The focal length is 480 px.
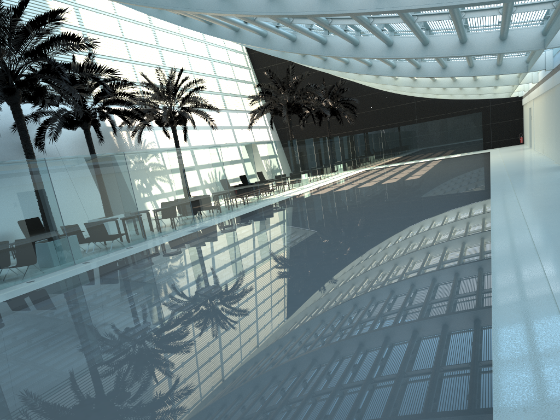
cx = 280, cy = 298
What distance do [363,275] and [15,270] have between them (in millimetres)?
8062

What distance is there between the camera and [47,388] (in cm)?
462

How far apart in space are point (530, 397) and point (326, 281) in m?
3.91

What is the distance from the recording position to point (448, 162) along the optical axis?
94.7 ft

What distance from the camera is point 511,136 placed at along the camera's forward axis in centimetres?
3420

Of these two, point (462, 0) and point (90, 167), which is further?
point (90, 167)

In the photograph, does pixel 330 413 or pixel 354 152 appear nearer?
pixel 330 413

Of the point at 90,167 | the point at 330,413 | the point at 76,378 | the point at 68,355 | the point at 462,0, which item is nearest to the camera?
the point at 330,413

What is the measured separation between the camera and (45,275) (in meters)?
11.3

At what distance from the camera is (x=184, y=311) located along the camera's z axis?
6.47m

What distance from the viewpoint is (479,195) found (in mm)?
12694

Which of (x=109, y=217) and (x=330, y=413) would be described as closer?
(x=330, y=413)

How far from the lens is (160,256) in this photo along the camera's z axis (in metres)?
11.5

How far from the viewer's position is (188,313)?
20.9 ft

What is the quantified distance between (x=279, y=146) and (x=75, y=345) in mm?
20178

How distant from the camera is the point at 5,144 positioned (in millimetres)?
17847

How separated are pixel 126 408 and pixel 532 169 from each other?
659 inches

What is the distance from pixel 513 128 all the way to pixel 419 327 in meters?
35.4

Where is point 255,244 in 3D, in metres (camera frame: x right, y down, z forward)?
(-0.57, -1.25, 10.97)

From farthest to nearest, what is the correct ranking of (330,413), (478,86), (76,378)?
(478,86), (76,378), (330,413)

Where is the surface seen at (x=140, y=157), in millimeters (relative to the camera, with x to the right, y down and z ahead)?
(-4247, -4301, 14493)

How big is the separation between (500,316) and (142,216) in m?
12.1

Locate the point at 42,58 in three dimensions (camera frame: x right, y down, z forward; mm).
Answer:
(-5431, -5497, 10897)
